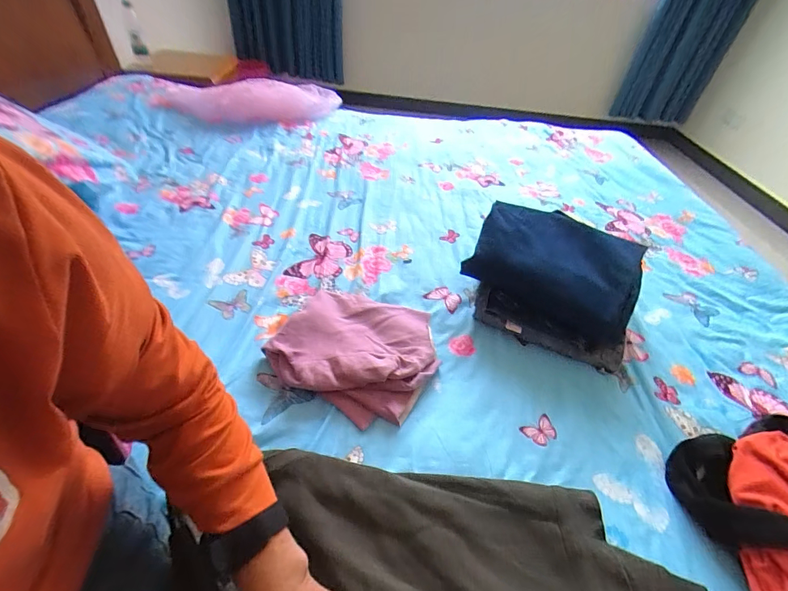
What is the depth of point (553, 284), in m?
0.646
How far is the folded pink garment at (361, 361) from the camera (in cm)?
62.5
